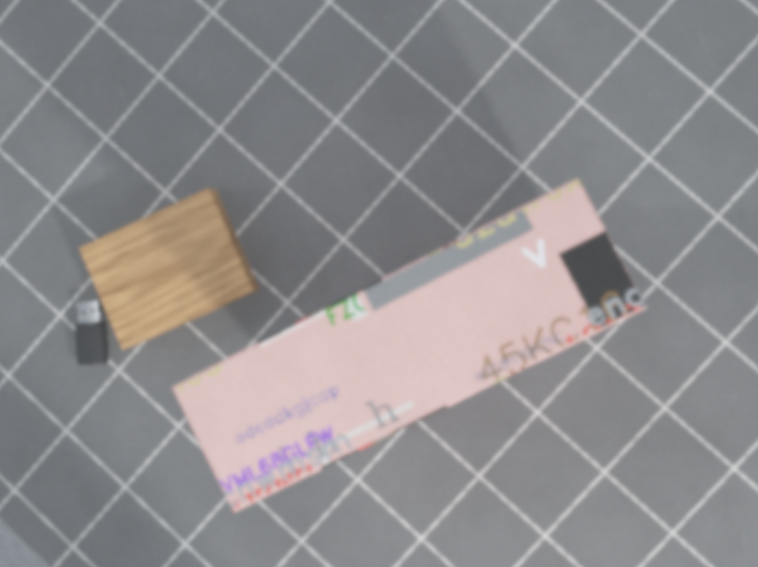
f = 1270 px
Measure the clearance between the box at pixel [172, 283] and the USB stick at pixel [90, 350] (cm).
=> about 0.6 cm
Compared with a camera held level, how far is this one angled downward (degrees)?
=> about 85°
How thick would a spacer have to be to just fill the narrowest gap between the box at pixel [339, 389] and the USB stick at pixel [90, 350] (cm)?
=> about 9.7 cm
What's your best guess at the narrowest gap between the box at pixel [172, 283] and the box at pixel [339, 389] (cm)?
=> about 3.2 cm
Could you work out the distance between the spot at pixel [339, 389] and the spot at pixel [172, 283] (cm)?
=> about 25.5 cm
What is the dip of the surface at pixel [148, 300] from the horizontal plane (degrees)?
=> about 0°
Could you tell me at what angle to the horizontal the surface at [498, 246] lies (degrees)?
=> about 0°
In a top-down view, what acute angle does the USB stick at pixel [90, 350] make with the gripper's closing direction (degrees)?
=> about 86°
